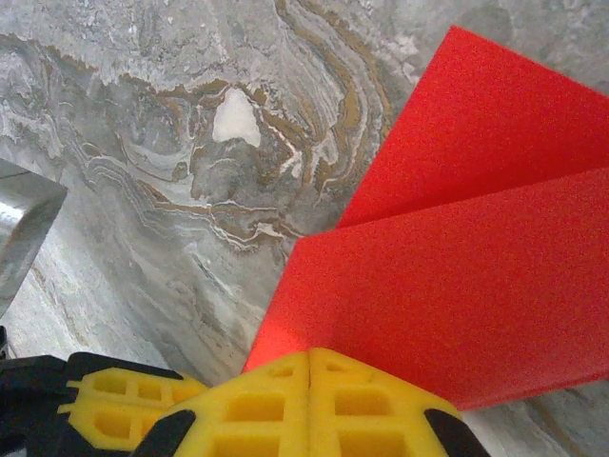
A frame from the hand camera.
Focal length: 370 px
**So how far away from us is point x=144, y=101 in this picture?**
Point x=144, y=101 sits 0.146 meters from the camera.

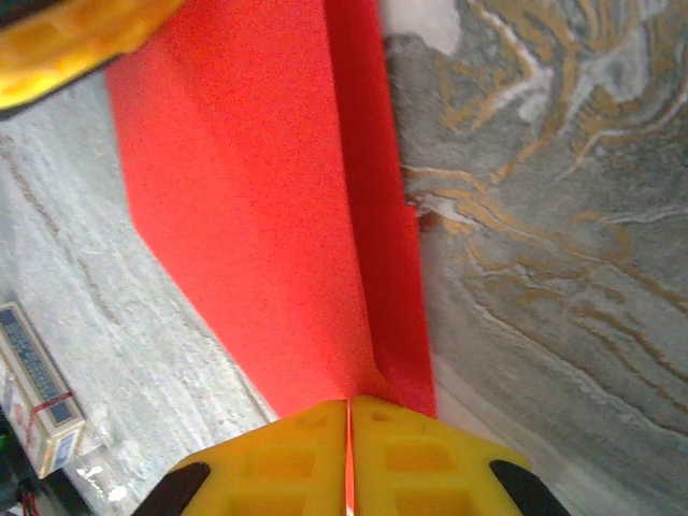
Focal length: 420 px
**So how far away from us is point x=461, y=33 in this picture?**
Point x=461, y=33 sits 0.068 meters from the camera.

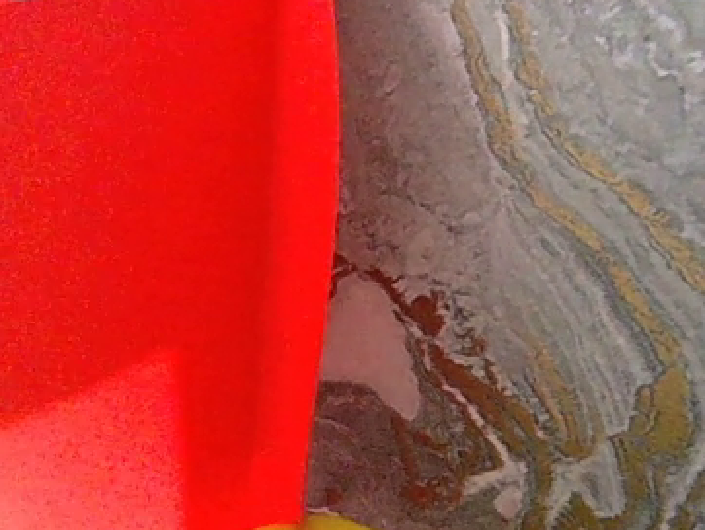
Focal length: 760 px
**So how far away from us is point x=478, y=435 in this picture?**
Point x=478, y=435 sits 0.100 meters from the camera.

